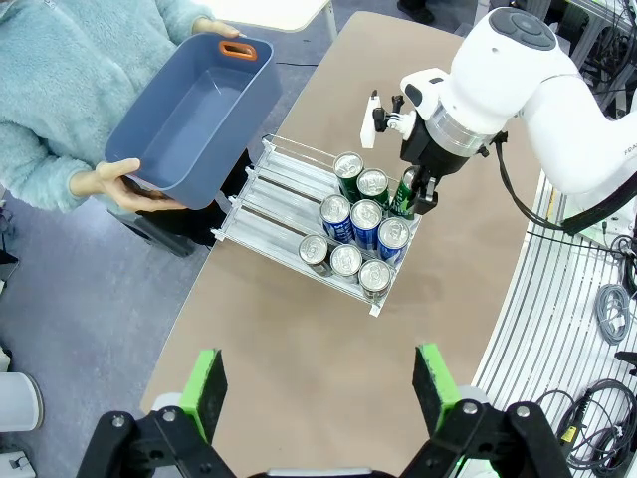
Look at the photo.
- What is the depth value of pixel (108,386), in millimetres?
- around 1584mm
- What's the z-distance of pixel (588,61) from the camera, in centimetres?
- around 139.4cm
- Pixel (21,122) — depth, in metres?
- around 0.428m
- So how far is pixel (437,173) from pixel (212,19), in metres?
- around 0.525m
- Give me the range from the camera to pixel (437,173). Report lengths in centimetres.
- around 45.3cm
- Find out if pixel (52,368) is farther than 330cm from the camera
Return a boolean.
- false
